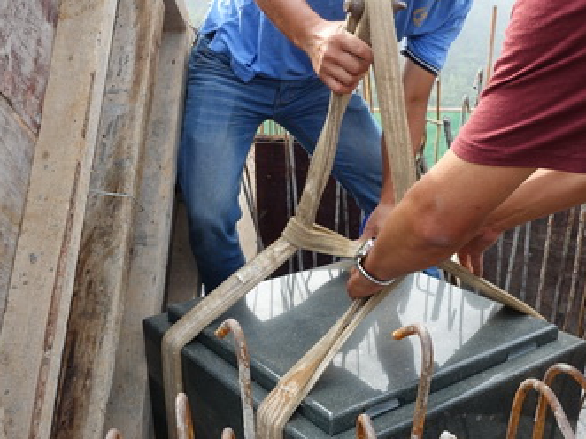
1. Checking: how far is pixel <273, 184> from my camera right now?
2536 millimetres
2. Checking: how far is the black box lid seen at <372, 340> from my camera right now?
1460 millimetres
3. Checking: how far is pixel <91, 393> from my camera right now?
1588 millimetres
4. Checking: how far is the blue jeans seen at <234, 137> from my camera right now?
2058 millimetres
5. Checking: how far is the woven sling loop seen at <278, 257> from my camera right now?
1545 millimetres
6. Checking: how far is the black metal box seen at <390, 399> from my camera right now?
1340 millimetres
